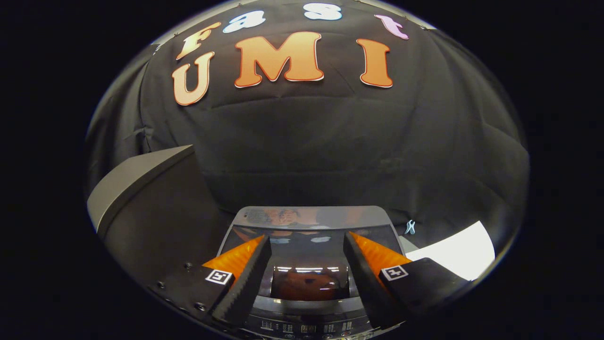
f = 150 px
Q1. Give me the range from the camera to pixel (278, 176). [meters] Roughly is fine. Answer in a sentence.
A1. Pixel (278, 176) has a depth from the camera of 0.72 meters.

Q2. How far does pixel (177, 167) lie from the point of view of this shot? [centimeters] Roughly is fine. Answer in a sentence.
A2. The estimated depth of pixel (177, 167) from the camera is 21 centimeters.

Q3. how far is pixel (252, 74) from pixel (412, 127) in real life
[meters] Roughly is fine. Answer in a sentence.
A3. The estimated distance from pixel (252, 74) to pixel (412, 127) is 0.79 meters.

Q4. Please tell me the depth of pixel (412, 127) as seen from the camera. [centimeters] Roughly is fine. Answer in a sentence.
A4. The distance from the camera to pixel (412, 127) is 59 centimeters.

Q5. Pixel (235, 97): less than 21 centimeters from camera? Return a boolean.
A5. false

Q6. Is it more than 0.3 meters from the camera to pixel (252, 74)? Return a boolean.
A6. true

